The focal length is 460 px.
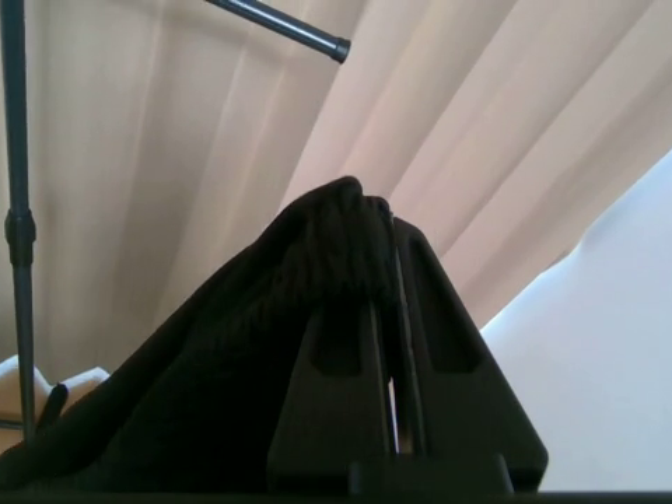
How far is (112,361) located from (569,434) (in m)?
1.11

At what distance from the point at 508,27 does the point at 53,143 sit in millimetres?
719

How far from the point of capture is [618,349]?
83.0cm

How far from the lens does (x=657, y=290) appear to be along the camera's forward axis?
0.79 m

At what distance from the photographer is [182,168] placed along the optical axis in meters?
0.78

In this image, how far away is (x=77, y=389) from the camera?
48.47 inches

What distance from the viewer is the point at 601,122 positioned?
2.541ft

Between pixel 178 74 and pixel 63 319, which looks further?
pixel 63 319

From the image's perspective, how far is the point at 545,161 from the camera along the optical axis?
83.0cm

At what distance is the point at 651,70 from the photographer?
70.8 cm

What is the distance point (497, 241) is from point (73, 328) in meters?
0.99

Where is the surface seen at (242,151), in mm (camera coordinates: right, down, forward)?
(-159, -171, 781)

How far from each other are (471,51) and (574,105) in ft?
0.71

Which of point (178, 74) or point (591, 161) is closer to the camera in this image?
point (178, 74)

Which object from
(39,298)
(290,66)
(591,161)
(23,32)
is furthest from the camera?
(39,298)

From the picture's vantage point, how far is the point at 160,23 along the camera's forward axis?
0.65m

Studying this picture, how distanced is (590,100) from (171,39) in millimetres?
666

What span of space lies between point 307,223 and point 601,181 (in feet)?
2.98

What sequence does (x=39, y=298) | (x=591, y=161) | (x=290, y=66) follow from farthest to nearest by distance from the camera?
(x=39, y=298), (x=591, y=161), (x=290, y=66)

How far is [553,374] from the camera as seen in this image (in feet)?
3.12

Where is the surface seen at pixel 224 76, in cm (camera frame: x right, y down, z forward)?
(-16.2, -25.6, 66.4)

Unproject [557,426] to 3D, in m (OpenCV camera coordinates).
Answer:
(0.447, 0.351, 0.911)
